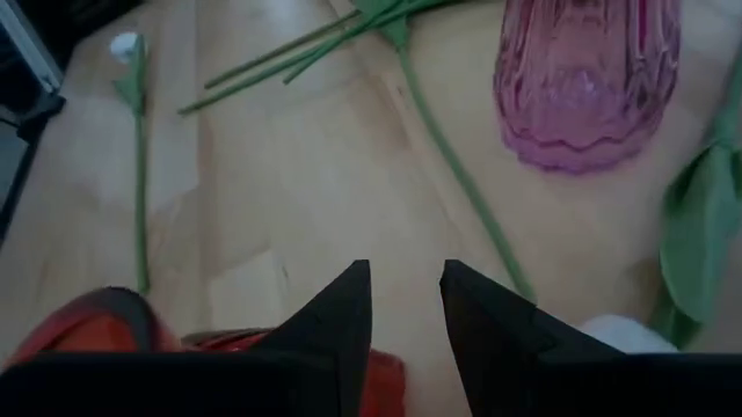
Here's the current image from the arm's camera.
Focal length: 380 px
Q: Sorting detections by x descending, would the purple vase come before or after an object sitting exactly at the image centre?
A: Before
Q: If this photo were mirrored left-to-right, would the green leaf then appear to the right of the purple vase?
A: No
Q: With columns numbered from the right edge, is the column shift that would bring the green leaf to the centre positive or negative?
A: Positive
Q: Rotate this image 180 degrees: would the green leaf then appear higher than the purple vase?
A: Yes
